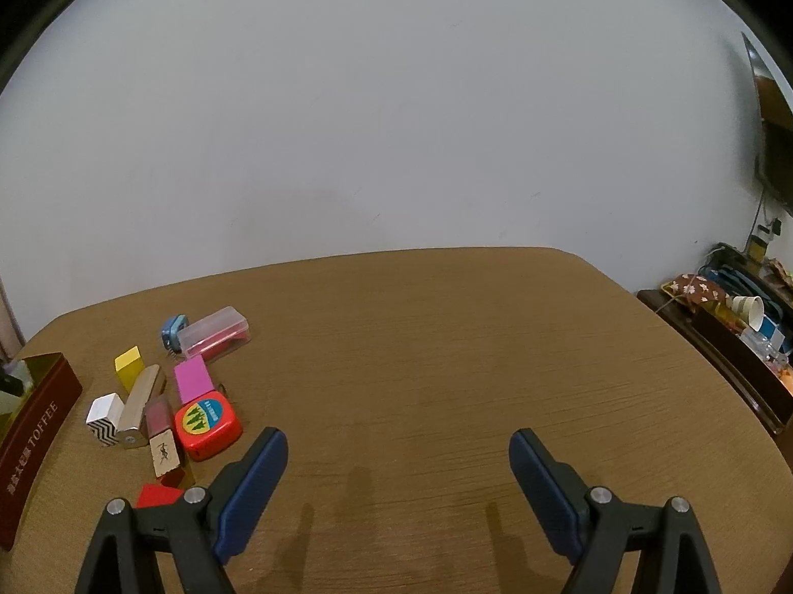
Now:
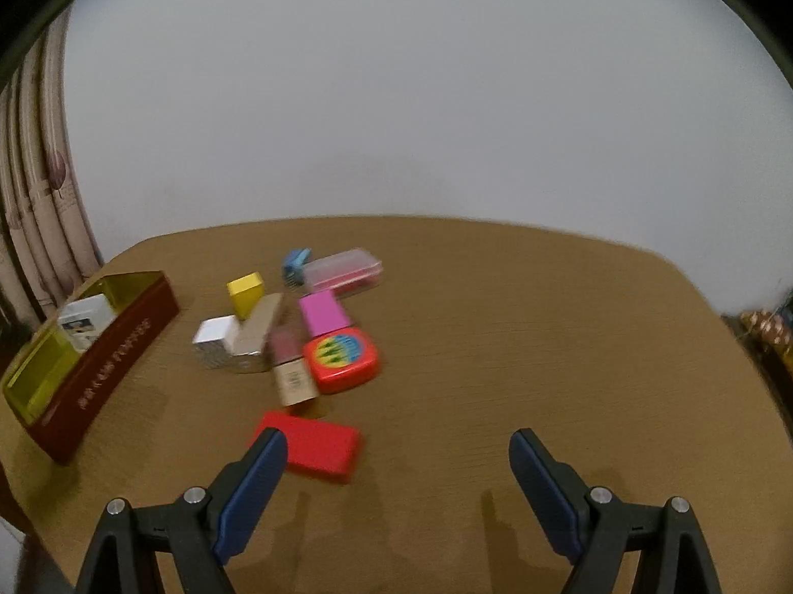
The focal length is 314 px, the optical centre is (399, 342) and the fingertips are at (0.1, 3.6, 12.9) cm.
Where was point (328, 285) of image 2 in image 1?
[198, 350]
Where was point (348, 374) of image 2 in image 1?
[208, 440]
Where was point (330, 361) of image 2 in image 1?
[194, 428]
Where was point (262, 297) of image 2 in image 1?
[143, 369]
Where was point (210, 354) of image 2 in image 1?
[103, 433]
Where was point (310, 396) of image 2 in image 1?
[174, 467]
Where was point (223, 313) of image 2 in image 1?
[108, 391]
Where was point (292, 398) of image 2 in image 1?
[161, 470]
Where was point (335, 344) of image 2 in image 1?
[199, 410]
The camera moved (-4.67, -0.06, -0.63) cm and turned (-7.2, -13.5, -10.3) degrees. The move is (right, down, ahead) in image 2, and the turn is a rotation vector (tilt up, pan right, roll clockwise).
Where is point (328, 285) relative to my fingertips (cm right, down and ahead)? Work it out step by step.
In image 1: (198, 350)
Lens distortion: too large to triangulate
Estimated depth ≈ 25.8 cm
Right of the camera ≈ -6.0 cm
Down from the camera ≈ -4.8 cm
From the fingertips = (right, down, depth) − fingertips = (-6.0, -4.8, 25.8) − (0.1, 3.6, 12.9) = (-6.1, -8.4, 12.9) cm
Is that point where the fingertips would close? no
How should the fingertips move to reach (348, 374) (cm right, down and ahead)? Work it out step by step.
In image 1: (208, 440)
Lens distortion: too large to triangulate
Estimated depth ≈ 18.5 cm
Right of the camera = (x − centre x) × depth ÷ focal length = (348 − 399) × 18.5 ÷ 314 = -3.0 cm
Down from the camera = (y − centre y) × depth ÷ focal length = (374 − 342) × 18.5 ÷ 314 = 1.9 cm
From the fingertips = (right, down, depth) − fingertips = (-3.0, 1.9, 18.5) − (0.1, 3.6, 12.9) = (-3.1, -1.7, 5.6) cm
Is that point where the fingertips would close? no
